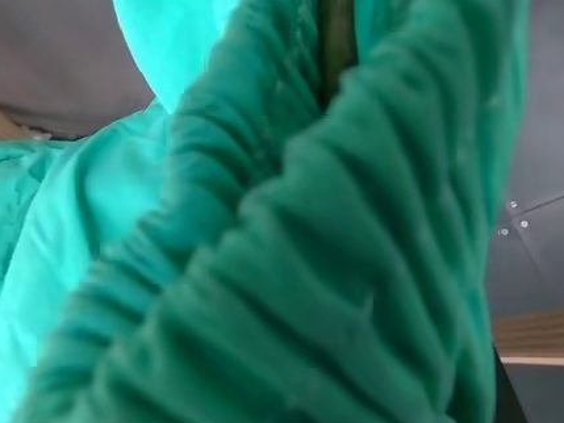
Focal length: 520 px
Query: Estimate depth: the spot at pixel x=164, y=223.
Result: 2.4 in
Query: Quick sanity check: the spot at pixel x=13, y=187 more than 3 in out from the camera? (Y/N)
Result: Y
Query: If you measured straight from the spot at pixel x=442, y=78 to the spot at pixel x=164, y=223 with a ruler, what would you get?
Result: 1.5 in
